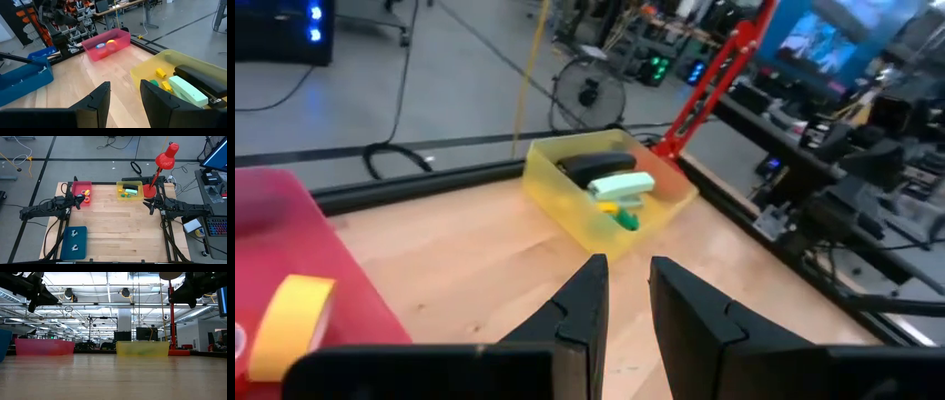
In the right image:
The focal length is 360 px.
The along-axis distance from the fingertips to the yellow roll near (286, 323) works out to 6.7 cm.
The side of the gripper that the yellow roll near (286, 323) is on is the left.
